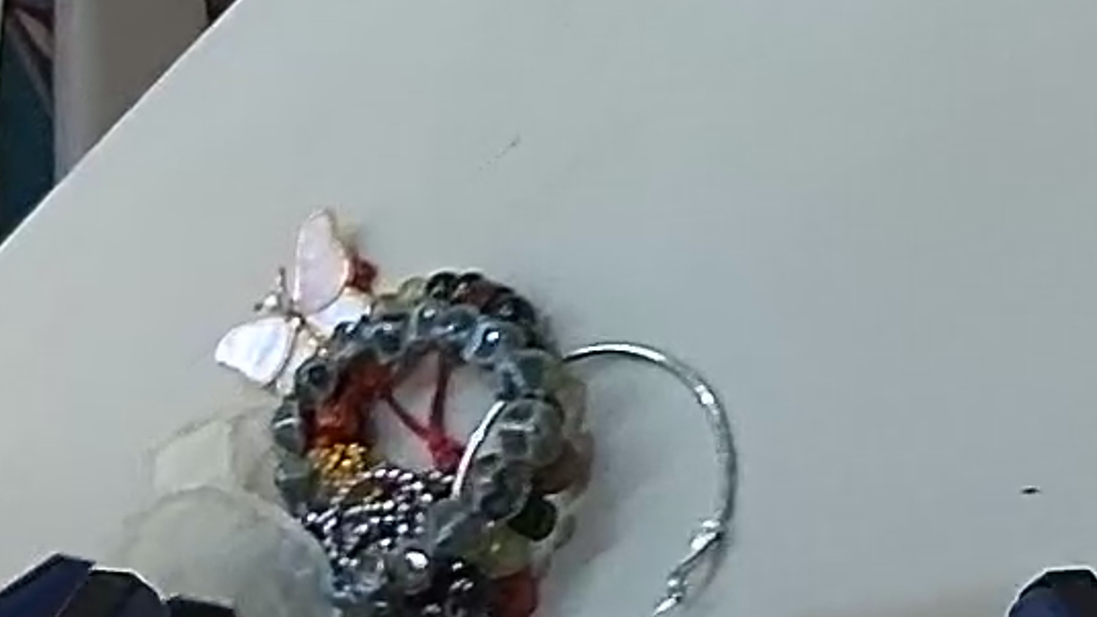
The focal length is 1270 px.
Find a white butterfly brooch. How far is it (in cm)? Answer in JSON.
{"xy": [322, 283], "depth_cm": 25.3}
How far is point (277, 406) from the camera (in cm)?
25.2
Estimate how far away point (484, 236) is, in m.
0.236
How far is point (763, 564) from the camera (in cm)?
17.2
